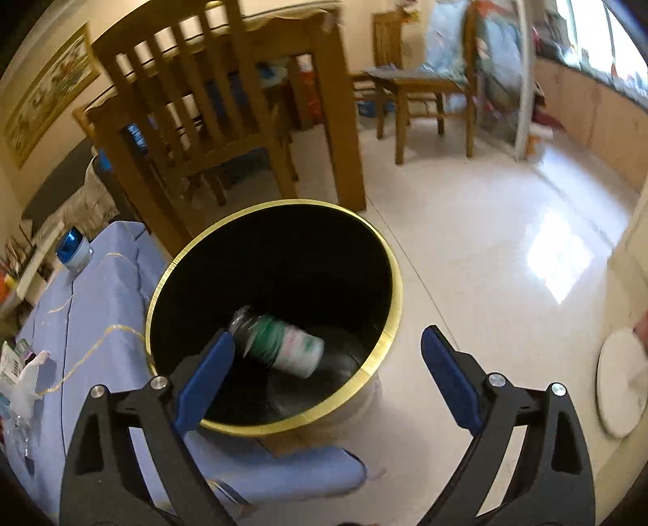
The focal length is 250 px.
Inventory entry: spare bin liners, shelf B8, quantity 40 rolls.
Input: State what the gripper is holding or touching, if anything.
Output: Nothing; its jaws are open and empty.
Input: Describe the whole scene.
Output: An open gripper with blue pads is above a round, gold-rimmed bin with a dark interior that has a clear plastic bottle lying in it. A blue cloth-covered piece of furniture is on the left, and a wooden table and chairs stand behind on a shiny, pale tiled floor. Bright light comes in from a window at the upper right.
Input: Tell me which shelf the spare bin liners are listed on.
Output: The spare bin liners are listed on shelf B8.
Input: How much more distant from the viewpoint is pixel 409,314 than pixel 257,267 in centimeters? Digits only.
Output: 32.3
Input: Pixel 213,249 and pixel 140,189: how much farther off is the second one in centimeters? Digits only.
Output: 37.5
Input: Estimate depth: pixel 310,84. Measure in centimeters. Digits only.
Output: 154.8
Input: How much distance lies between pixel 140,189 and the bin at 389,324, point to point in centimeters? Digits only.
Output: 87.4
